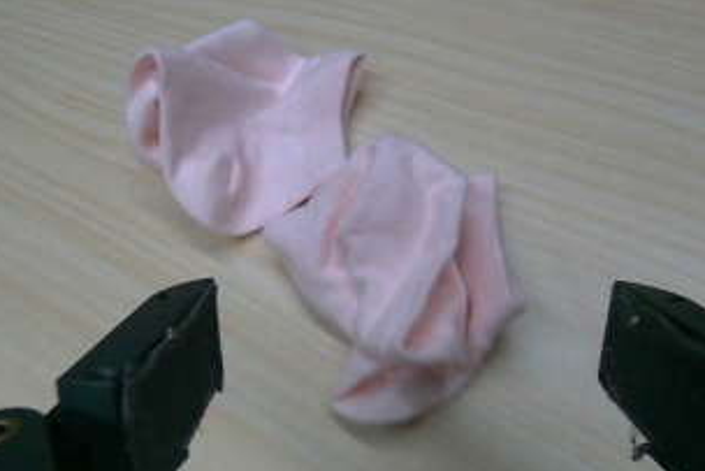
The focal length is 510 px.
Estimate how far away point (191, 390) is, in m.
0.083
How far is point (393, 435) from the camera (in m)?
0.158
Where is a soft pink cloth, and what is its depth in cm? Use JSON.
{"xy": [237, 105], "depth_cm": 21.0}
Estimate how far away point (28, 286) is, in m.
0.198
